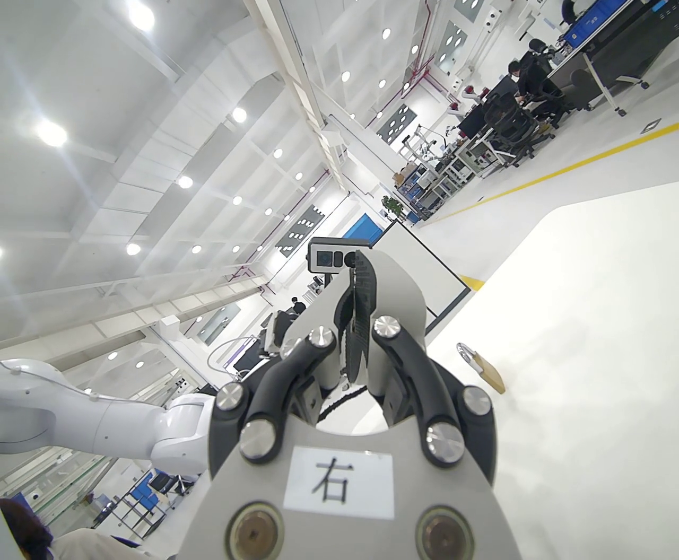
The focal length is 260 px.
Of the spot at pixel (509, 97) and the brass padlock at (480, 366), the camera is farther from the spot at pixel (509, 97).
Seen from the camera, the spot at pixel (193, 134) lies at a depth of 9.8 ft.
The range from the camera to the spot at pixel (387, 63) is 17.1 ft.
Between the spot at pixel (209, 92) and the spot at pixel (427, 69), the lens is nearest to the spot at pixel (209, 92).
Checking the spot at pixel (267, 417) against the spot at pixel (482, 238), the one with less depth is the spot at pixel (267, 417).
